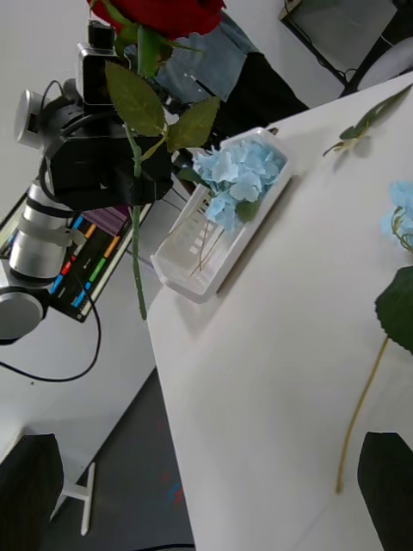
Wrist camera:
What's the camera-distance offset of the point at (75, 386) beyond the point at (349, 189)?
225cm

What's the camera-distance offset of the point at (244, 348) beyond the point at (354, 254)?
10cm

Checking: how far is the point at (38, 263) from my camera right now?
51cm

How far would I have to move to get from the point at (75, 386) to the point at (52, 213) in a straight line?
263cm

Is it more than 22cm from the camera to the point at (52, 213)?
yes

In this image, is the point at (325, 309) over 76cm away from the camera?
no

